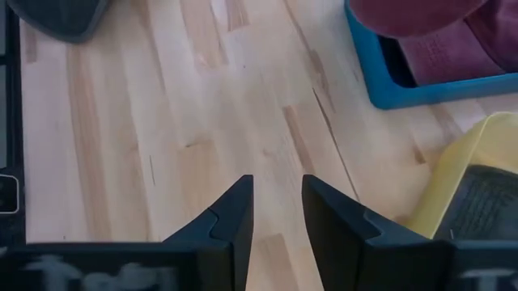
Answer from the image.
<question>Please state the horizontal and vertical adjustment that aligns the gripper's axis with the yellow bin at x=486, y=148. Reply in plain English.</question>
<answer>It's 238mm to the right and 46mm down in the gripper's frame.</answer>
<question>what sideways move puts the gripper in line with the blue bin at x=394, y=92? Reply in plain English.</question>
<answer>Estimate: 127mm to the right.</answer>
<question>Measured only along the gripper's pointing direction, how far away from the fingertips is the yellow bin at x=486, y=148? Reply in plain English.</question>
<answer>About 169mm along the axis.</answer>
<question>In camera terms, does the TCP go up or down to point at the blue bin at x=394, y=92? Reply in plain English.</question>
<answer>Up.</answer>
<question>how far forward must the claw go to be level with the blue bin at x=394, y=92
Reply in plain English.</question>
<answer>About 171mm, forward only.</answer>
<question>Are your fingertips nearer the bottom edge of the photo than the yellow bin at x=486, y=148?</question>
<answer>Yes.</answer>
